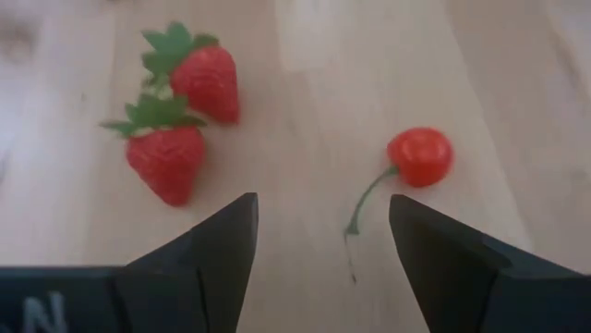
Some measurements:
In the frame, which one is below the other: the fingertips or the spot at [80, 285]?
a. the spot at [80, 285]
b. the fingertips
a

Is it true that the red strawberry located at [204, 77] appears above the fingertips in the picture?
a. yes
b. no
a

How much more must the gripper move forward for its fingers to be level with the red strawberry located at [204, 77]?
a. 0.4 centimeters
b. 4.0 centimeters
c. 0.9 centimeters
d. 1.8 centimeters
b

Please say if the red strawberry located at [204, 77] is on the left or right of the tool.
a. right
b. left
b

